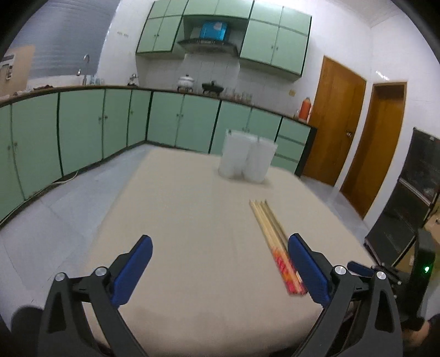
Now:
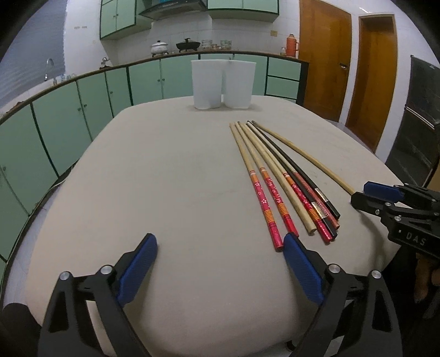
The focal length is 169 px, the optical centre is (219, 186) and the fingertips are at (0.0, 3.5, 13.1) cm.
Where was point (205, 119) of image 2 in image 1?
[229, 188]
